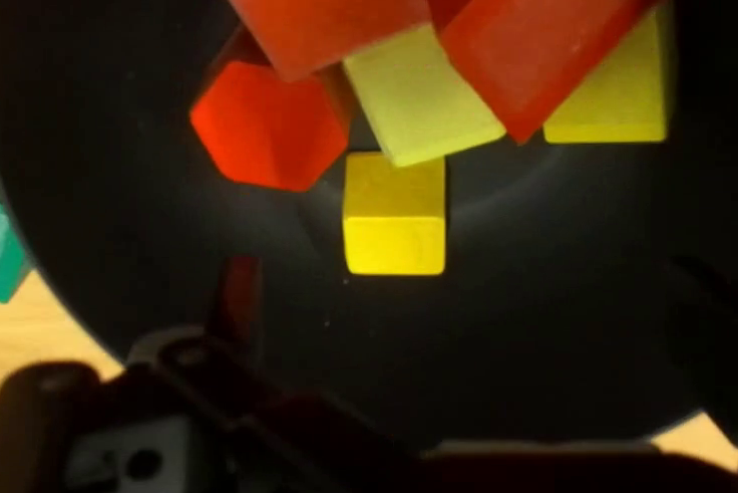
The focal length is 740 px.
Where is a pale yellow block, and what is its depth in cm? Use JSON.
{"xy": [394, 195], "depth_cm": 19.9}
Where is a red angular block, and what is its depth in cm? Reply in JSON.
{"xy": [270, 122], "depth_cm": 17.5}
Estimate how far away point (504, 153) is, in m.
0.208
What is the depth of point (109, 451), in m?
0.109
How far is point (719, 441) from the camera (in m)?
0.267
